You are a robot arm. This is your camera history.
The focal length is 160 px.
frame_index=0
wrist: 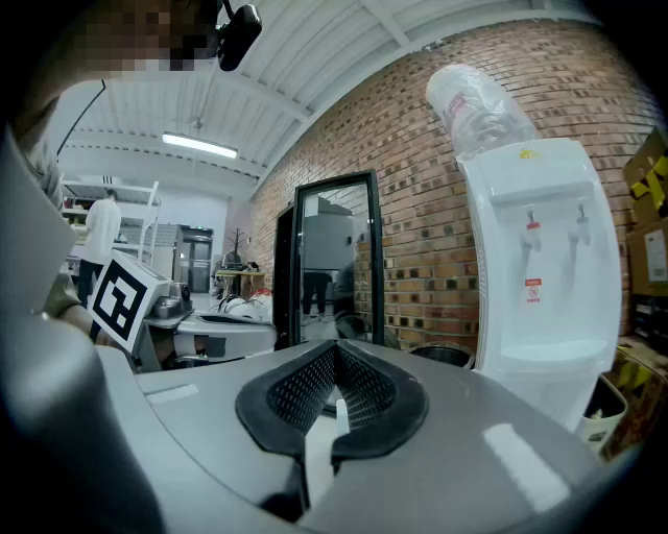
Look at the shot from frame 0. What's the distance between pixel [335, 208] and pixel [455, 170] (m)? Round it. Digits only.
0.60
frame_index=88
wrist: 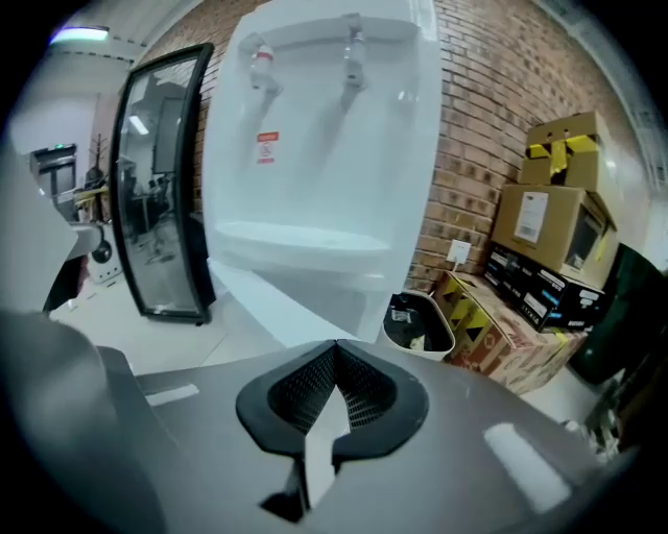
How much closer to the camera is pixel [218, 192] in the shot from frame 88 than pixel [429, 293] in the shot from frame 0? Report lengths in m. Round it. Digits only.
0.46
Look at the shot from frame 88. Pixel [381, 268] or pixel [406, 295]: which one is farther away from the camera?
pixel [406, 295]
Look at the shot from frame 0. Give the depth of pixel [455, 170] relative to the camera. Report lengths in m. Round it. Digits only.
0.57
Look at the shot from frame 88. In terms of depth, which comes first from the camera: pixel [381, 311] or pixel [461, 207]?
pixel [381, 311]
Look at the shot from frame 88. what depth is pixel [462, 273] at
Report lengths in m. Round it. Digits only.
0.56
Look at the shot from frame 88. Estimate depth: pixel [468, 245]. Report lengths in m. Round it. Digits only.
0.53
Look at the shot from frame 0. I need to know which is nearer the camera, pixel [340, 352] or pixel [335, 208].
pixel [340, 352]
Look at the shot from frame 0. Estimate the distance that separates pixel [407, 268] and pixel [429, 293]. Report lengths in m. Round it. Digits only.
0.16
